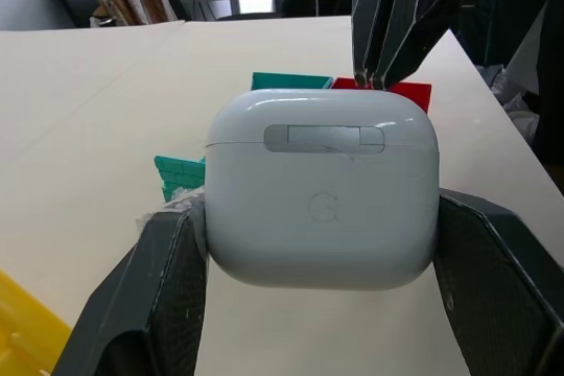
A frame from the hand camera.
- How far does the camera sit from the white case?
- The white case sits 89mm from the camera.
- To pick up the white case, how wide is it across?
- The real width of the white case is roughly 51mm.
